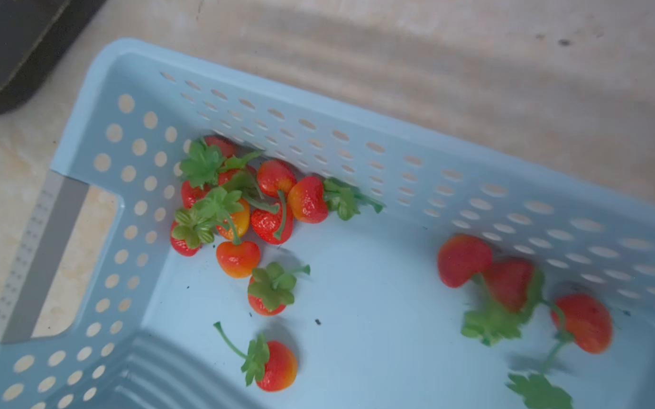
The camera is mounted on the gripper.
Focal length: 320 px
### Give the depth of point [224, 277] relative to the camera. Roughly is fine. Write numbers in words.
Twenty centimetres

### At what distance from the camera does point [422, 267] appear? Roughly is fine. Write numbers in words.
Eighteen centimetres

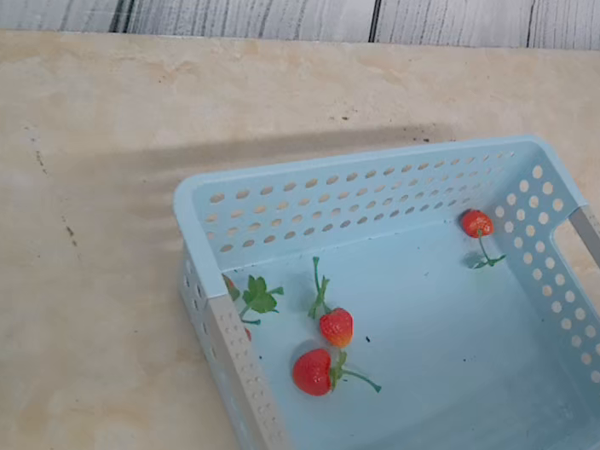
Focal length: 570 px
### Give the depth of point [110, 144] relative to the camera. Roughly is fine. Write numbers in words.
Thirty-nine centimetres

### At what distance from the camera does point [493, 162] appear? Roughly is fine. Write numbers in words.
Forty-one centimetres

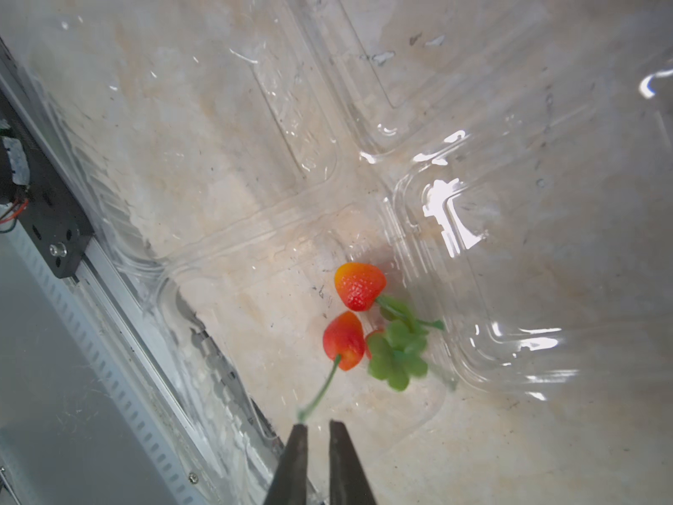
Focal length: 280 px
### Give the depth of point [456, 190] relative to the camera. Roughly is fine. Write numbers in words.
Thirteen centimetres

### At what distance from the camera does point [570, 155] appear? Roughly is fine. Write numbers in words.
Eleven centimetres

